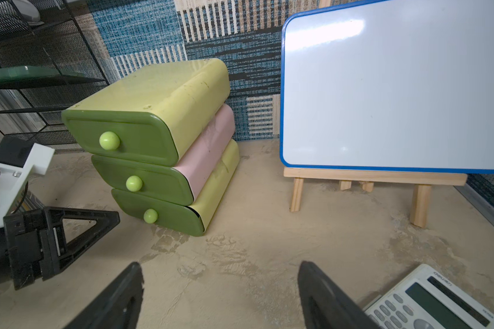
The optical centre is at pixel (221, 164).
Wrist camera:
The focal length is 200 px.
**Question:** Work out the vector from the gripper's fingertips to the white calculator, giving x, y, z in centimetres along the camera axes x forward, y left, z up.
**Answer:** (12.9, -23.3, -10.6)

